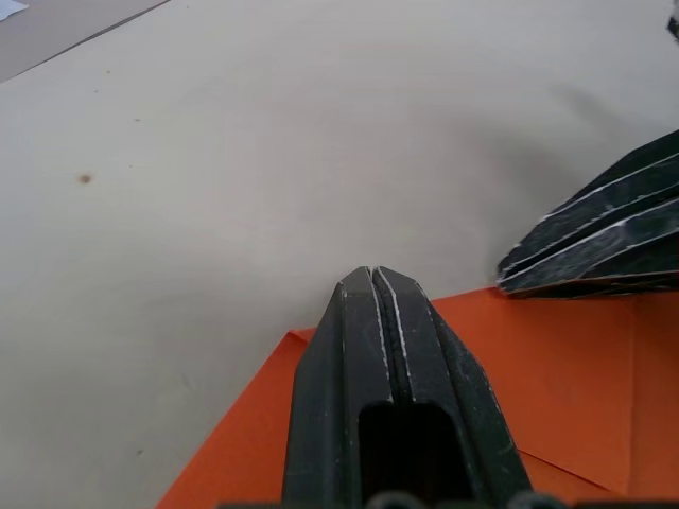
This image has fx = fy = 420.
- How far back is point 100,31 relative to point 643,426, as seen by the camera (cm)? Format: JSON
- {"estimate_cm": 7.0}
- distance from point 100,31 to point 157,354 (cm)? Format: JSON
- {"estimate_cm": 13.8}
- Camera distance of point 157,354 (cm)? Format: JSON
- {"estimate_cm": 9.1}
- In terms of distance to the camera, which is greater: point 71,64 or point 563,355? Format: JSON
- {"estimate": "point 71,64"}
